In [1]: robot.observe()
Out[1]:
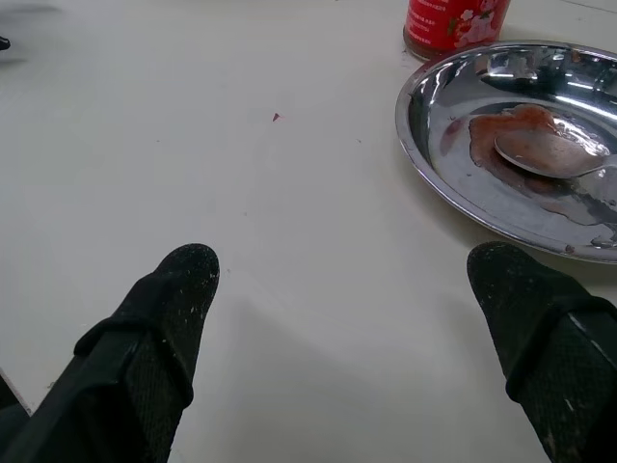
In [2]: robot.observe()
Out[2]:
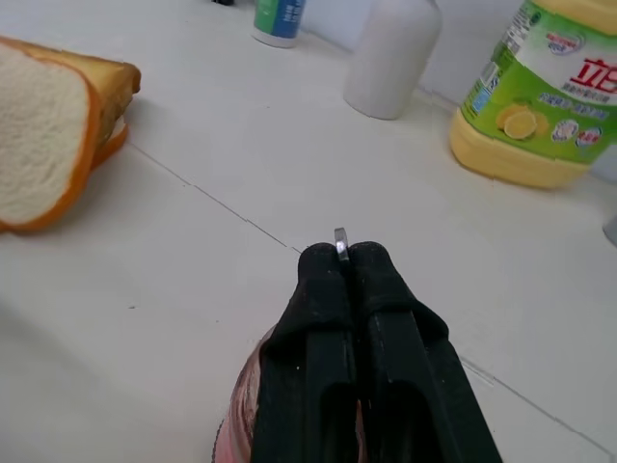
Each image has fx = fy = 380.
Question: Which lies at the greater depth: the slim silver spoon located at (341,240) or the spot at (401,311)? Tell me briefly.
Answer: That would be the slim silver spoon located at (341,240).

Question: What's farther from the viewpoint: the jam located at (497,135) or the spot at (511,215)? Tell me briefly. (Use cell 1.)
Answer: The jam located at (497,135) is the more distant one.

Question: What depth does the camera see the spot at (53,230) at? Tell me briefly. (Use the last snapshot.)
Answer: Roughly 8.3 inches from the viewpoint.

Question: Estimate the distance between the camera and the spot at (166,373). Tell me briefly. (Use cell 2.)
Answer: The camera is 6.8 inches from the spot at (166,373).

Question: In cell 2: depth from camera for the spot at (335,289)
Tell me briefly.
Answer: I'd say 3.0 inches.

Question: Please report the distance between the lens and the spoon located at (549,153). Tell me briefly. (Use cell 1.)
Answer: Close to 7.4 inches.

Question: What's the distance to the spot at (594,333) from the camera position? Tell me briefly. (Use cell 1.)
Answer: The camera is 2.4 inches from the spot at (594,333).

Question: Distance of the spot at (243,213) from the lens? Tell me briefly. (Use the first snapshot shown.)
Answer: About 6.9 inches.

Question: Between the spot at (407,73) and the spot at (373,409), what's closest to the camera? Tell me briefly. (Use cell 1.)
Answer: The spot at (373,409), it seems.

